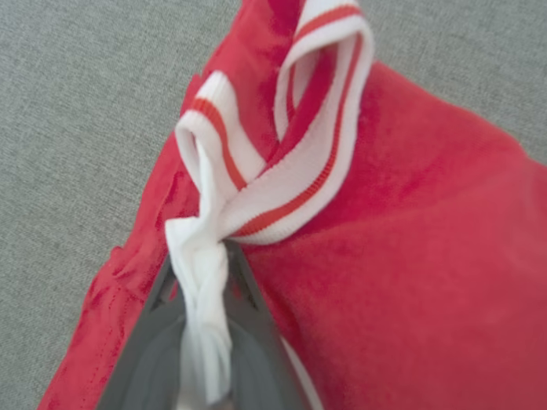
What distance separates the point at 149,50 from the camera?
6.48 inches

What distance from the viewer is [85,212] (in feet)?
0.488

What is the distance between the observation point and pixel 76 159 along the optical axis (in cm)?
15.4

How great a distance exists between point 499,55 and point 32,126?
187 millimetres

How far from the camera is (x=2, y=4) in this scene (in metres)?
0.177

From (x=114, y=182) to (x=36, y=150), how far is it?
41 mm

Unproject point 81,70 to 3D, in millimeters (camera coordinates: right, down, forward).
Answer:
(-84, -60, 164)

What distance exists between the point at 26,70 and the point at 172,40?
0.069 m

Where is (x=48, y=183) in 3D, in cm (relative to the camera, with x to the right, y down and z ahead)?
(-9.5, -1.0, 15.3)

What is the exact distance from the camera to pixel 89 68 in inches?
6.45

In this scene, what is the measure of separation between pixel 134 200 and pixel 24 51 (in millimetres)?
93

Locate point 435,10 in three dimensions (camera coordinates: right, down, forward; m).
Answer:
(0.061, -0.074, 0.162)

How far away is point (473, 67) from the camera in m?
0.154

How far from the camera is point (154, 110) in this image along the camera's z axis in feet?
0.515

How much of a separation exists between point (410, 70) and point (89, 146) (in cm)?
12.9

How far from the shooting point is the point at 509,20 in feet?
0.522

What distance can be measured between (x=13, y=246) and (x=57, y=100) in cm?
6.6

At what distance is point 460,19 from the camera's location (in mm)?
160
